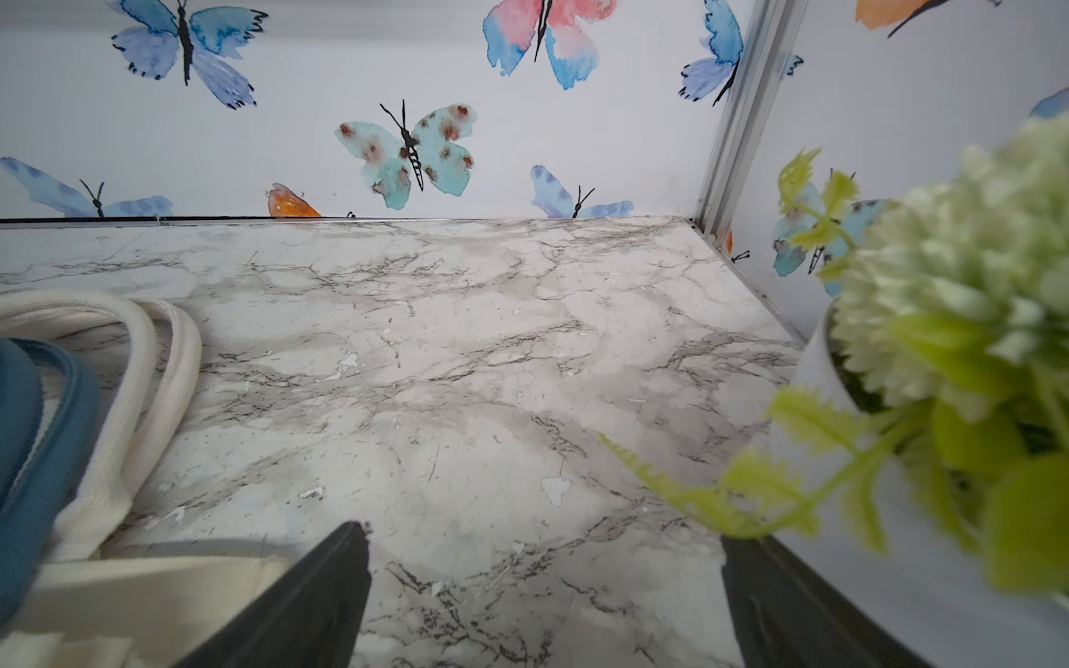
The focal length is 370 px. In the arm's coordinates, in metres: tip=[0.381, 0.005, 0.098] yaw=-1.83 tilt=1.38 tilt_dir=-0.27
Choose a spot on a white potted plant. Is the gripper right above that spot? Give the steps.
White potted plant: pixel (903, 337)
Going straight down, the gripper lands at: (527, 656)
Gap right in the picture ≈ 0.075 m
Gap up in the picture ≈ 0.019 m
Picture right, in the arm's axes = (cos(yaw), sin(yaw)) = (cos(-1.83), sin(-1.83)) = (-0.256, -0.967)
Picture up, in the arm's axes = (-sin(yaw), cos(yaw)) = (0.967, -0.256)
Move = gap right × picture right + gap up × picture up = 0.075 × (-0.256, -0.967) + 0.019 × (0.967, -0.256) = (-0.001, -0.077) m
New position = tip + move = (0.381, 0.005) + (-0.001, -0.077) = (0.380, -0.072) m
Distance to move = √((-0.001)² + (-0.077)²) = 0.077 m
Lined up (within 0.02 m)? 0.077 ≥ 0.02, so no
